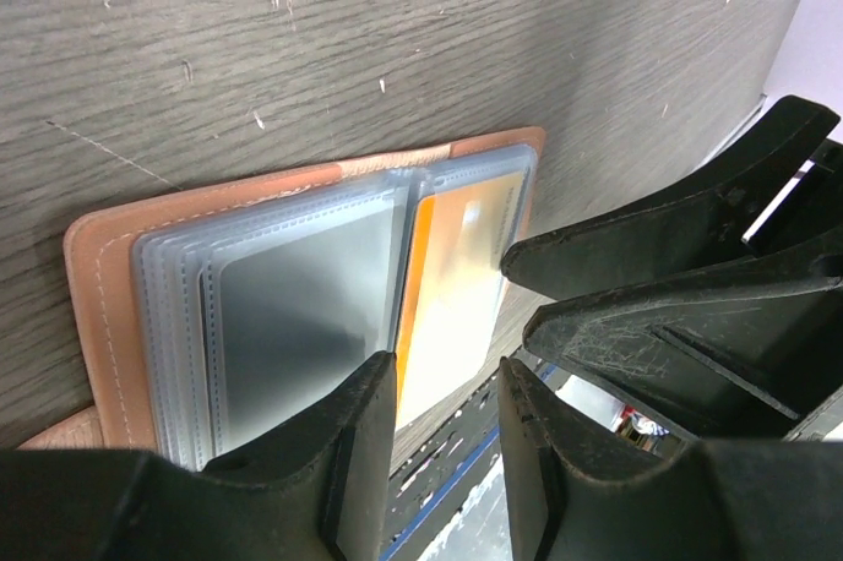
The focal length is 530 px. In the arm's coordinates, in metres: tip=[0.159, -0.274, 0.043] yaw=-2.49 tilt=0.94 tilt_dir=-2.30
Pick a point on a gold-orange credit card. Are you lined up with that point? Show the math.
Gold-orange credit card: pixel (466, 219)
Going straight down, the gripper lands at: (391, 330)
Error right in the image: about 0.034 m
Error up in the image: about 0.022 m
Image right, in the arm's axes = (cos(yaw), sin(yaw)) = (cos(-2.49), sin(-2.49)) = (-0.795, -0.606)
Image up, in the arm's axes = (-sin(yaw), cos(yaw)) = (0.606, -0.795)
Move = error right * image right + error up * image up = 0.034 * (-0.795, -0.606) + 0.022 * (0.606, -0.795) = (-0.014, -0.038) m
Goal = tip + move = (0.159, -0.274) + (-0.014, -0.038) = (0.145, -0.312) m
Length of the move = sqrt((-0.014)^2 + (-0.038)^2) = 0.040 m
Lined up (within 0.02 m)? 0.040 >= 0.02, so no
